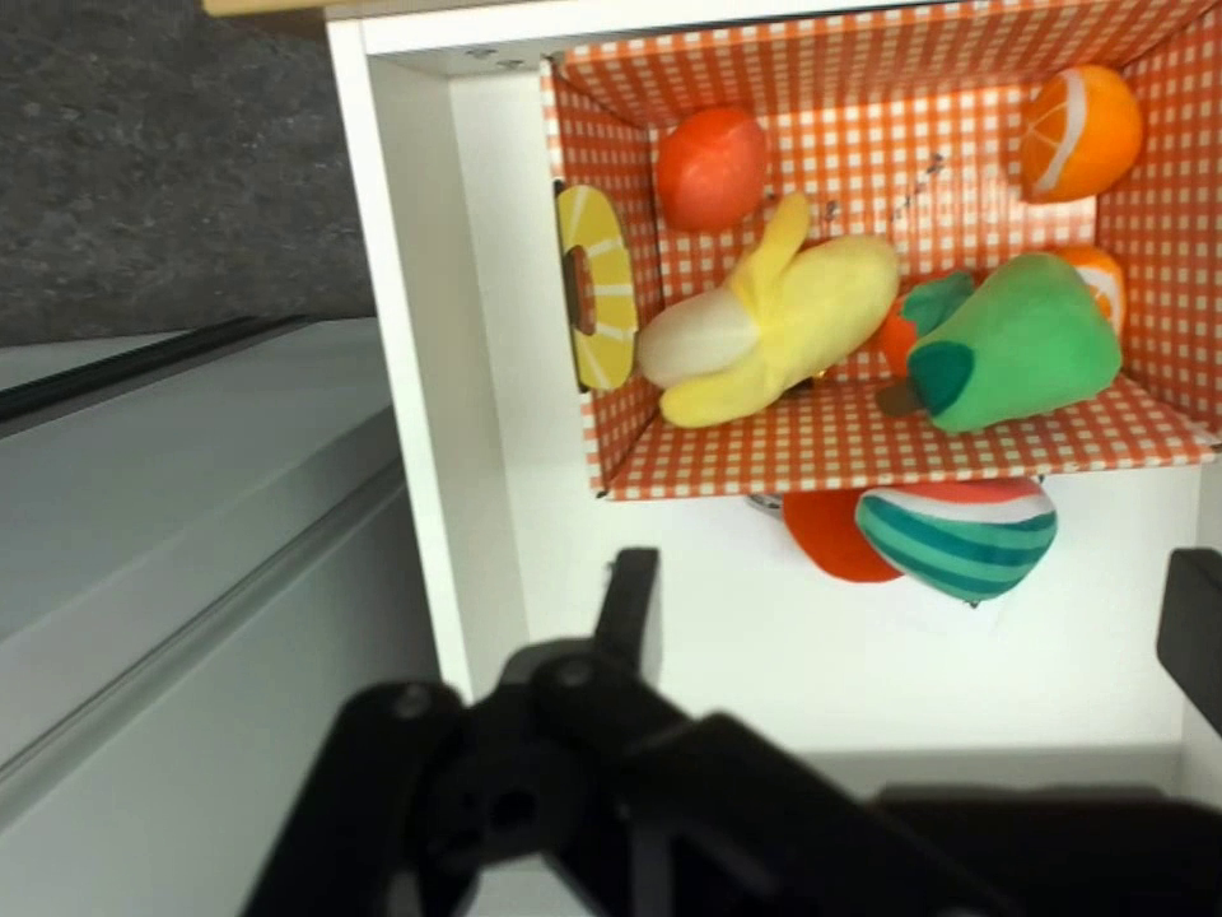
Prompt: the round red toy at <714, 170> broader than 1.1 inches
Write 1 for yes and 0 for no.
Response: 1

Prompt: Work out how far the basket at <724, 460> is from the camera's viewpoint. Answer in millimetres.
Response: Roughly 403 millimetres.

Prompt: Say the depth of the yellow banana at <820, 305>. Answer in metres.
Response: Roughly 0.409 metres.

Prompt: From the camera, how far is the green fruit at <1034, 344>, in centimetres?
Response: Roughly 36.4 centimetres.

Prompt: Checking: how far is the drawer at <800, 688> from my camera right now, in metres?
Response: Roughly 0.543 metres.

